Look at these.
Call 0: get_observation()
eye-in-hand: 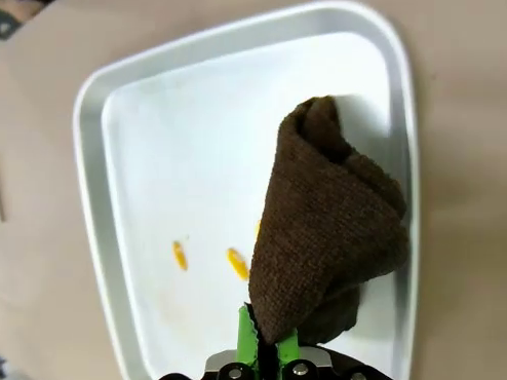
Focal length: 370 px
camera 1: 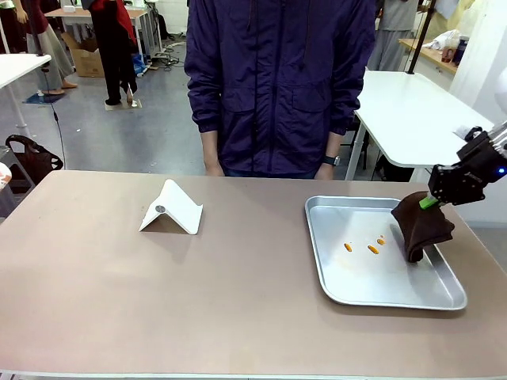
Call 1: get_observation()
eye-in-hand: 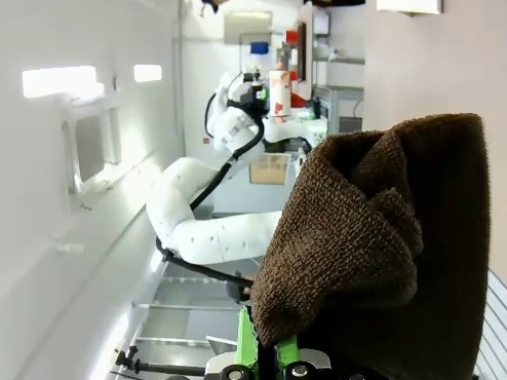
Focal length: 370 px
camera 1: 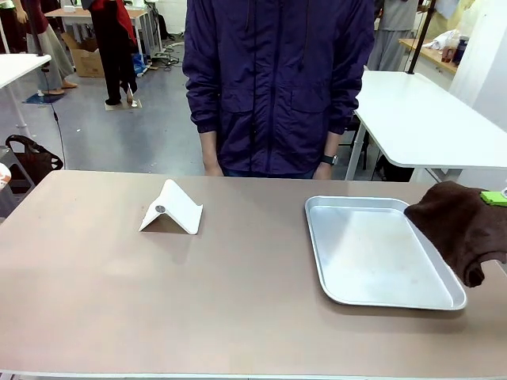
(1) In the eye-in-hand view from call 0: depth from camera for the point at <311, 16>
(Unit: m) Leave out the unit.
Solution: 0.228
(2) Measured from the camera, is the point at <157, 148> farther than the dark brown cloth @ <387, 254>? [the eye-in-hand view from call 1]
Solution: yes
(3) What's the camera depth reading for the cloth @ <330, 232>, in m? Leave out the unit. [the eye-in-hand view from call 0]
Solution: 0.118
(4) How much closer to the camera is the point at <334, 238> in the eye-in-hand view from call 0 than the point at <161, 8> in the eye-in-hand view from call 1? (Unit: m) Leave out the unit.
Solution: 4.725
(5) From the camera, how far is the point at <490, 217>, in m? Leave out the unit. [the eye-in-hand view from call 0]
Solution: 0.206
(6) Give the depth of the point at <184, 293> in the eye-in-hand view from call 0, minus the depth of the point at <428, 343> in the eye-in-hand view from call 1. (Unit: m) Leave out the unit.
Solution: 0.205
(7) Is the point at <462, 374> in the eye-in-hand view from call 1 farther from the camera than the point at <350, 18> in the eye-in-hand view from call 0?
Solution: no
